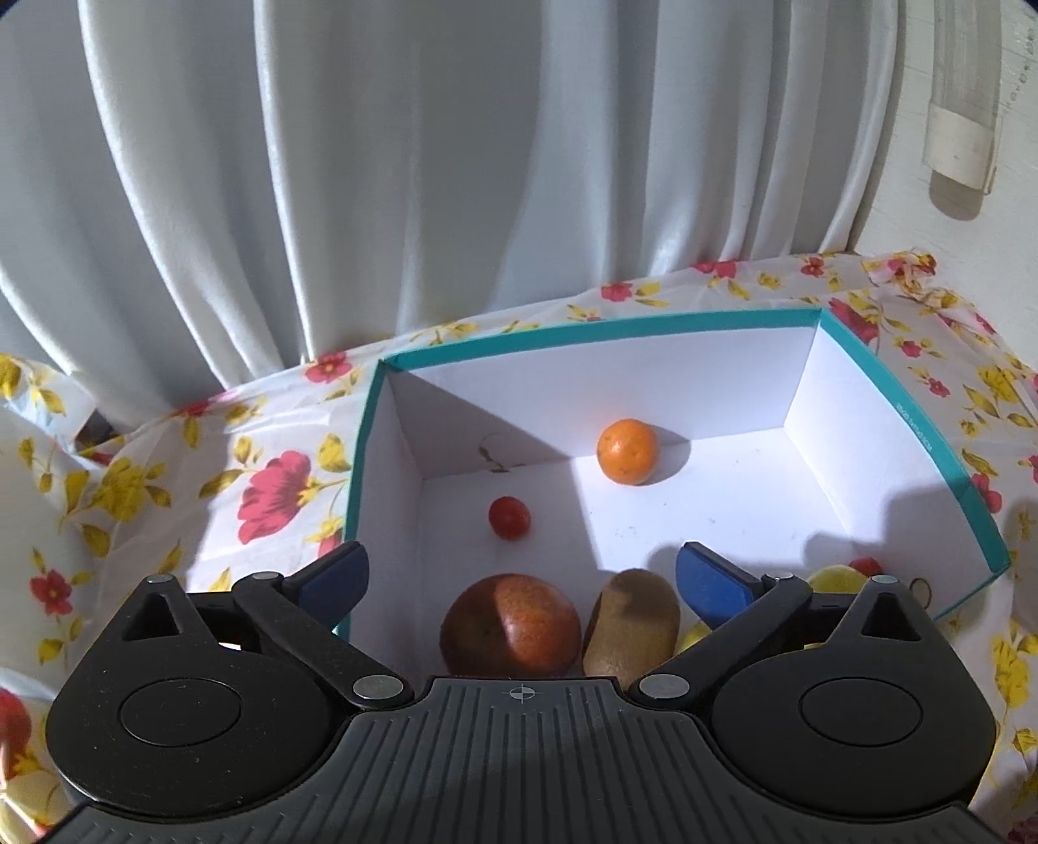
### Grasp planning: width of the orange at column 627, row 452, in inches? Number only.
1.6

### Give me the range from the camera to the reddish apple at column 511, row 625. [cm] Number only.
20.3

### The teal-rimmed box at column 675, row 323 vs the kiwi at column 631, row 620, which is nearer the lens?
kiwi

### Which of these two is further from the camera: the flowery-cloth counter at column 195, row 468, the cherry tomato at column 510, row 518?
flowery-cloth counter

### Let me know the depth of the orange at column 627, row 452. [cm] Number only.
30.0

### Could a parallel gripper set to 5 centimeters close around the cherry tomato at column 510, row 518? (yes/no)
Yes

